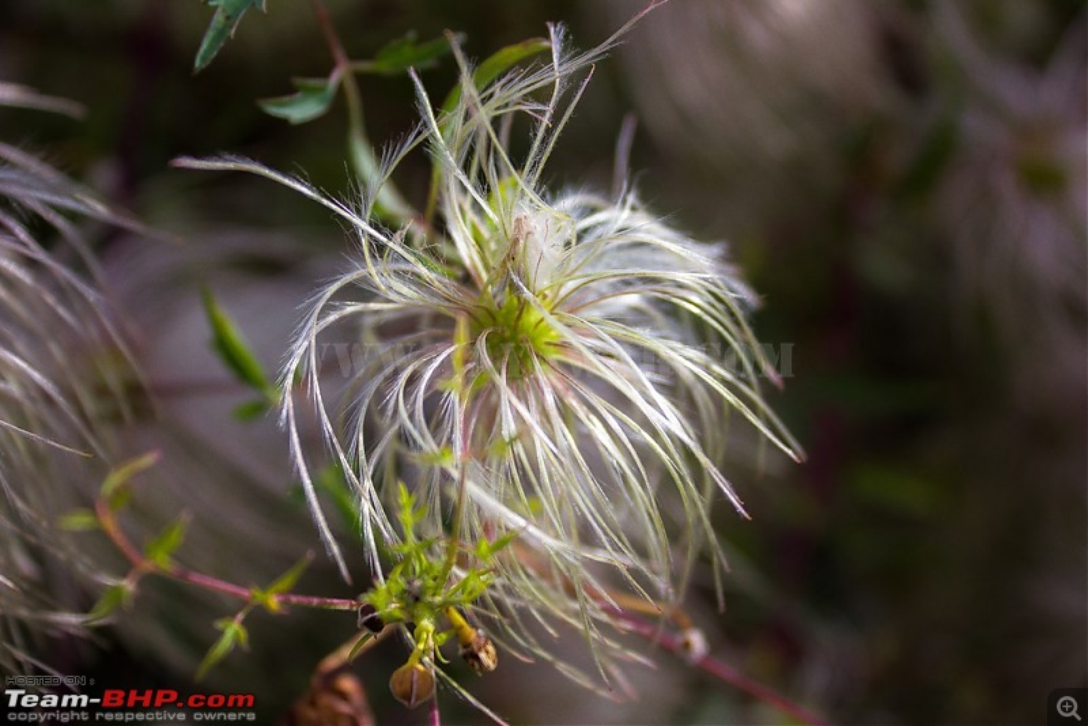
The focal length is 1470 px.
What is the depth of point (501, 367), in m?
0.16
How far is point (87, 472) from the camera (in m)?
0.19
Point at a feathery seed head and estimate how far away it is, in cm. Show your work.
Position in the image: (529, 375)
Edge pixels: (453, 44), (600, 669)
Apparent size = √((600 − 453)² + (669 − 44)²) = 642 px
Physical size ≈ 7.0 cm
Depth = focal length × physical size ÷ apparent size = 1470 × 7.0 ÷ 642 = 16.0 cm
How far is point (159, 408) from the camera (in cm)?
21.0
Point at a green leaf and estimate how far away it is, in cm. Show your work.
Position in the image: (498, 65)
Edge pixels: (442, 104), (546, 38)
Apparent size = √((546 − 442)² + (104 − 38)²) = 123 px
Physical size ≈ 1.3 cm
Depth = focal length × physical size ÷ apparent size = 1470 × 1.3 ÷ 123 = 15.5 cm
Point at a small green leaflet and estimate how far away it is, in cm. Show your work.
Position in the image: (234, 347)
Edge pixels: (201, 294), (269, 397)
Apparent size = √((269 − 201)² + (397 − 294)²) = 123 px
Physical size ≈ 1.5 cm
Depth = focal length × physical size ÷ apparent size = 1470 × 1.5 ÷ 123 = 17.9 cm
